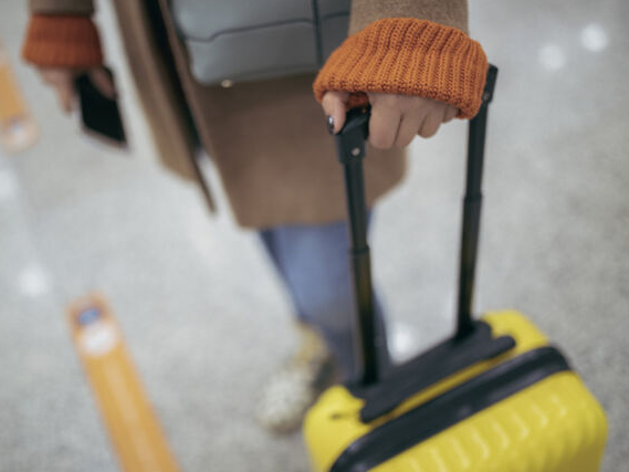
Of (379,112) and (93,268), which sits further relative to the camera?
(93,268)

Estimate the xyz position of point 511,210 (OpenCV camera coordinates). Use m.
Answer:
(0.66, -0.08, 1.66)

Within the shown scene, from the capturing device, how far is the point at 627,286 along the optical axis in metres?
1.39

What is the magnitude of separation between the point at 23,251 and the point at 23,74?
1.47 metres

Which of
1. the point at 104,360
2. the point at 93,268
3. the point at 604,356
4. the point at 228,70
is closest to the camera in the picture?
the point at 228,70

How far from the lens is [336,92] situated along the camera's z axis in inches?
20.7

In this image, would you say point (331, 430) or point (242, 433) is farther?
point (242, 433)

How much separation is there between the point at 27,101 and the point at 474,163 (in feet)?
8.97

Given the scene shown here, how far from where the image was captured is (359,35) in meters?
0.52

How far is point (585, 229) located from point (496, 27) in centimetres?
123

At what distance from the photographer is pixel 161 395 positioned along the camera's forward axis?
1387 millimetres

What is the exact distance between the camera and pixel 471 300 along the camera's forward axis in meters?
0.77

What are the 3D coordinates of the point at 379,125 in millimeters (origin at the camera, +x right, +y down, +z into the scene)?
(67, -114, 509)

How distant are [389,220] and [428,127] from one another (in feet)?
3.99

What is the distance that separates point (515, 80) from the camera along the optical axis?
2.10 metres

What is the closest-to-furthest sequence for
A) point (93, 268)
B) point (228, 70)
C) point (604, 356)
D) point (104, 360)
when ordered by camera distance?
1. point (228, 70)
2. point (604, 356)
3. point (104, 360)
4. point (93, 268)

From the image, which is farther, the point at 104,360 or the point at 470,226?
the point at 104,360

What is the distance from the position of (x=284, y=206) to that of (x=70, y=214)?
1451 mm

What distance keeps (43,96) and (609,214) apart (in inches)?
107

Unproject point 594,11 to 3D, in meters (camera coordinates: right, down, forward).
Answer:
(1.29, -1.04, 2.34)

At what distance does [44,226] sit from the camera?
76.4 inches

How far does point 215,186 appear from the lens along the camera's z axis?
6.31 feet

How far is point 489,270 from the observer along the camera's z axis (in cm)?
151
